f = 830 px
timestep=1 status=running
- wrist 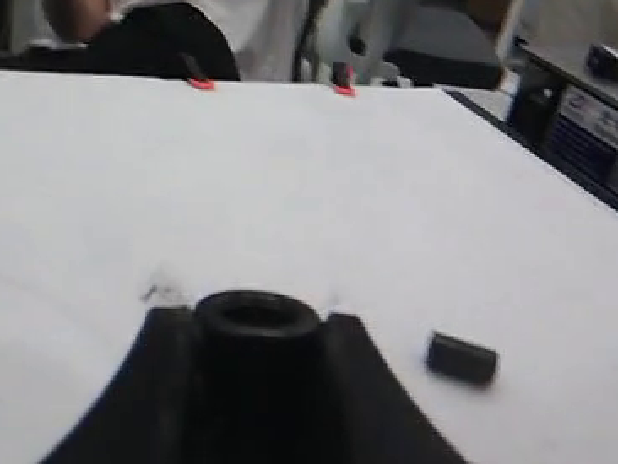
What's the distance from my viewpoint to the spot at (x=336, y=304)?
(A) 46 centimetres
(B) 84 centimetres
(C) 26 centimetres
A
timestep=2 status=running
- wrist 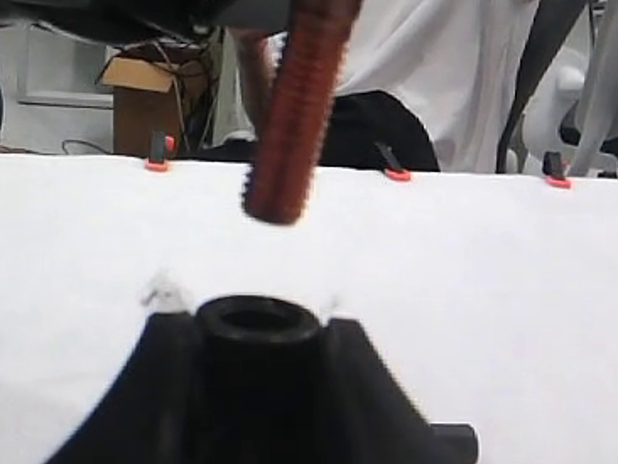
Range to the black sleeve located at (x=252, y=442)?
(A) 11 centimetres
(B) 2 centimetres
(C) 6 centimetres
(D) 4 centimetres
A
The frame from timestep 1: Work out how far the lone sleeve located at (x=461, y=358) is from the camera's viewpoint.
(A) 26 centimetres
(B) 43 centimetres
B
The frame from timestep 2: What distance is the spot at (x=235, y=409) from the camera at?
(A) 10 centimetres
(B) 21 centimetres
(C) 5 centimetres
A
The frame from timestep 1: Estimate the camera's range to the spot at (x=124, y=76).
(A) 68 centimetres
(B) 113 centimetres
A
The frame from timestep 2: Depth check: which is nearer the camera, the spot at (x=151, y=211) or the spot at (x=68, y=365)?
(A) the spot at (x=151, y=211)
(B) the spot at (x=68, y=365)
B
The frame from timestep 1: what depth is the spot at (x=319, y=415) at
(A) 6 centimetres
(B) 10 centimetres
B
